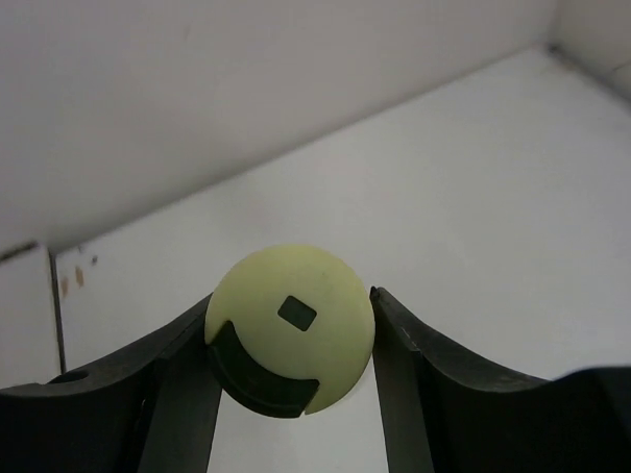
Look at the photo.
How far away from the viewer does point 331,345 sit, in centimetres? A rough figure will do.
Approx. 11 centimetres
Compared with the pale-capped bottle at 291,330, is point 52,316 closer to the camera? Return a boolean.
False
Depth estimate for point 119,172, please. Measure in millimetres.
Approx. 463 millimetres
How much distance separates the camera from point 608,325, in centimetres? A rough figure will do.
Approx. 34 centimetres
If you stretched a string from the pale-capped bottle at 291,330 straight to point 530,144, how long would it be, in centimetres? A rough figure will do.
Approx. 43 centimetres
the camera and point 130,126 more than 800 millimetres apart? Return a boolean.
False
